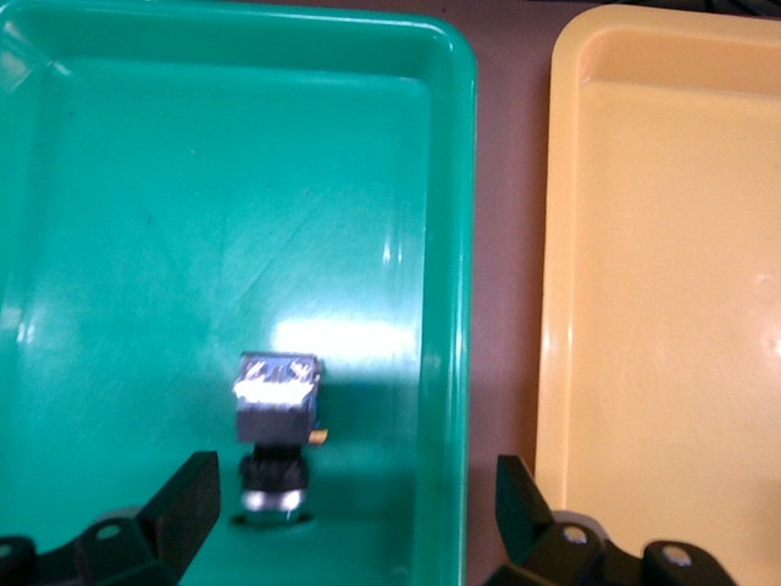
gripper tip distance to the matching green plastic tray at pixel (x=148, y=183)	7.4 inches
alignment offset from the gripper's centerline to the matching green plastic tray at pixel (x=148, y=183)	4.6 inches to the left and 4.2 inches up
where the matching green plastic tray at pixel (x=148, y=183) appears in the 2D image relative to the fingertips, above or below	above
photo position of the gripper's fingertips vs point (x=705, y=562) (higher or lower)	higher
